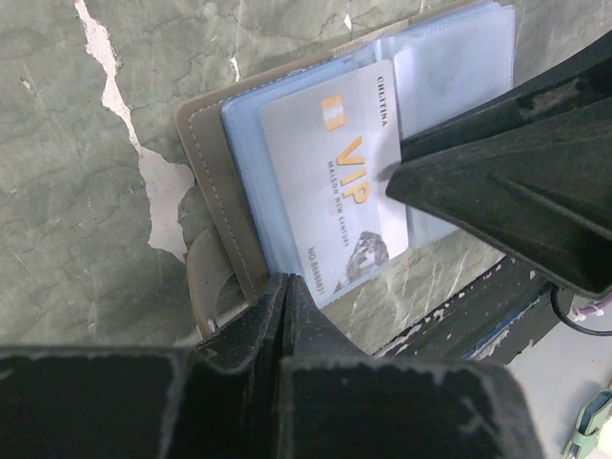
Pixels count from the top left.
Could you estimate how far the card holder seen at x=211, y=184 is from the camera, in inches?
Approx. 5.0 in
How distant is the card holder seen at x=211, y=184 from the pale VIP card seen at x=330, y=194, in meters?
Approx. 0.045 m
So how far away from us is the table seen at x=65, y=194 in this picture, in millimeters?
Approx. 107 mm
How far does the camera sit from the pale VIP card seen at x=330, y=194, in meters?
Approx. 0.148 m
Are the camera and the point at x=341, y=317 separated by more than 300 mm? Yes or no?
No
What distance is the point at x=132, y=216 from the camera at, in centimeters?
Approx. 11.9 cm
